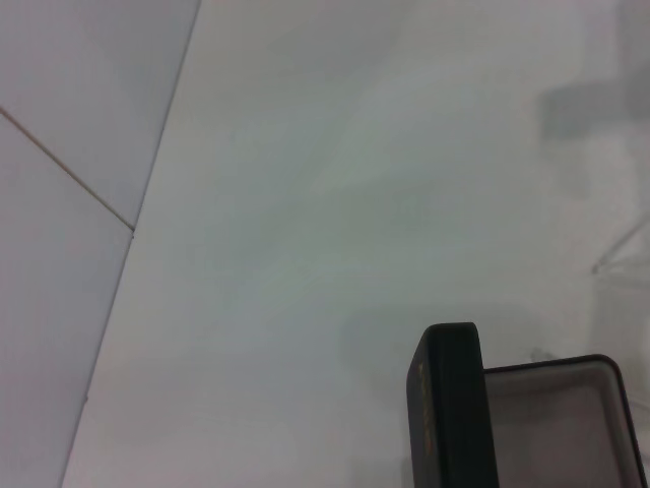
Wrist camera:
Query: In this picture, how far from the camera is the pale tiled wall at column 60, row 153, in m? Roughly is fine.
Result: 0.42 meters
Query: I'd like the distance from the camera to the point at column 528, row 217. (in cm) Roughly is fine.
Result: 36 centimeters
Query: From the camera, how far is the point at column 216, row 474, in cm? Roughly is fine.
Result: 35 centimeters
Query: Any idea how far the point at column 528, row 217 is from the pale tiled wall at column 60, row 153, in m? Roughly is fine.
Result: 0.30 meters
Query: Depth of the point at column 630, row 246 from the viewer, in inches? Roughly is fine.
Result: 13 inches
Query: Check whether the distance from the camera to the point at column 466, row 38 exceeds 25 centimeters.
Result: Yes
